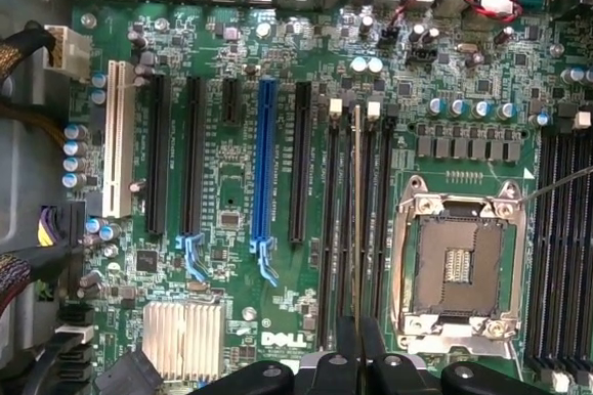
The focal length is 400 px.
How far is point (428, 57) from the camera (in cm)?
22.5
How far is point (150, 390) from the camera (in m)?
0.190
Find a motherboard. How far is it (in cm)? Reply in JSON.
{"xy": [236, 297], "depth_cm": 23.8}
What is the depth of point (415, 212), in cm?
23.3
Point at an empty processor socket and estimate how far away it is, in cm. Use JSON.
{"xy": [457, 271], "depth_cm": 23.8}
